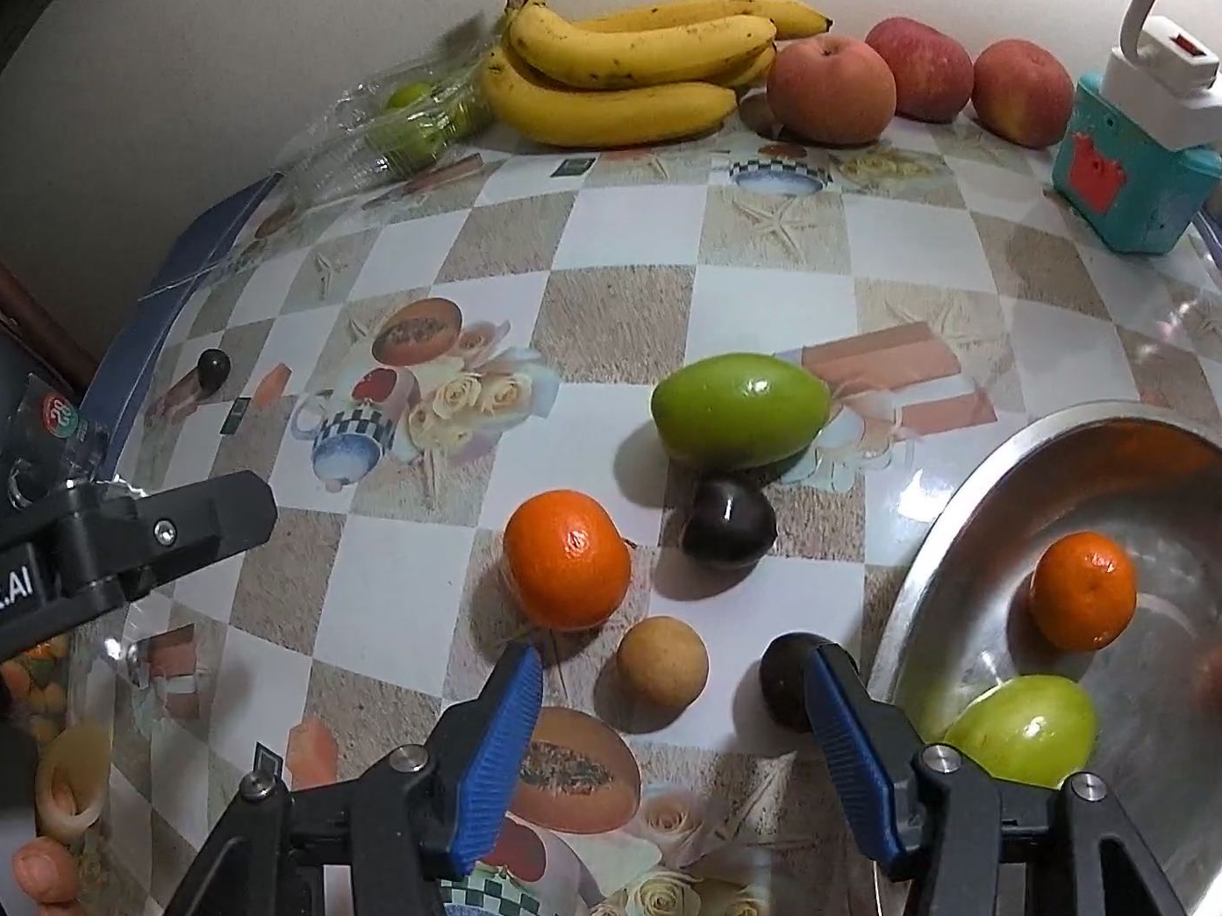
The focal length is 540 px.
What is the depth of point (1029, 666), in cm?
14.1
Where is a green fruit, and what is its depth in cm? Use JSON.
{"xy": [737, 410], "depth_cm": 15.2}
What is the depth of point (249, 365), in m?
0.250
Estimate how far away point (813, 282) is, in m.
0.203
